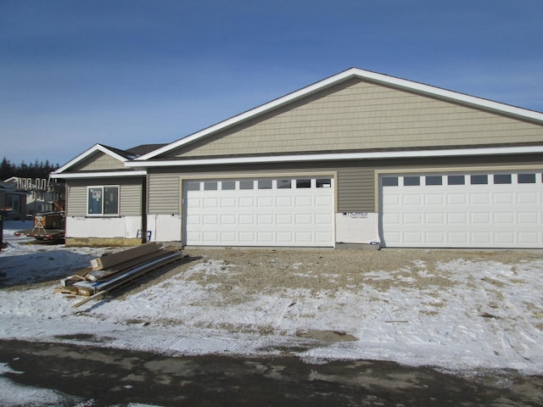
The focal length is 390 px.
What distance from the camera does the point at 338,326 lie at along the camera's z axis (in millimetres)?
6281

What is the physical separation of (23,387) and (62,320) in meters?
3.03

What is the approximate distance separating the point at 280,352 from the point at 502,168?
954 centimetres

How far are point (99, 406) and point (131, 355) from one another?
57.4 inches

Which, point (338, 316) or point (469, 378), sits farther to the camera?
point (338, 316)

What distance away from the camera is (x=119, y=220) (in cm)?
1616

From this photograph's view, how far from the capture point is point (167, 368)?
4.73 metres

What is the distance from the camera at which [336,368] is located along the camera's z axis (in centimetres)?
468

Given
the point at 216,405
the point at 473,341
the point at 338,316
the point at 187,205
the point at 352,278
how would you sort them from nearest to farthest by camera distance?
1. the point at 216,405
2. the point at 473,341
3. the point at 338,316
4. the point at 352,278
5. the point at 187,205

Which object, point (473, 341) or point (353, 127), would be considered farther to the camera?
point (353, 127)

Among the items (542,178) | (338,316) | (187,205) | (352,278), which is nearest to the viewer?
(338,316)

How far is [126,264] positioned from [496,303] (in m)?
7.77

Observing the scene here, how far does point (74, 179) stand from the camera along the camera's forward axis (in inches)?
663

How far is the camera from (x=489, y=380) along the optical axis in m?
4.30

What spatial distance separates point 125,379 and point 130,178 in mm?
12885

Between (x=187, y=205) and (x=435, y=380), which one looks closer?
(x=435, y=380)

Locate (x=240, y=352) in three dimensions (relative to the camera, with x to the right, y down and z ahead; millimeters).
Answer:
(-423, 2036, 5289)

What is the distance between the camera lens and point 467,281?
809 cm

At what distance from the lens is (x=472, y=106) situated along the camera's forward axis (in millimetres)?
11797

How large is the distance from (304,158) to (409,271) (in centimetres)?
501

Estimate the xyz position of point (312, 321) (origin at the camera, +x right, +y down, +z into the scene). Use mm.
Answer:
(691, 1988, 6496)

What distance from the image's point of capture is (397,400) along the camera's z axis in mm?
3828

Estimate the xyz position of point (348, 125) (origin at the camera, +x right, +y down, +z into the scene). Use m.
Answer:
(2.50, -2.52, 12.58)
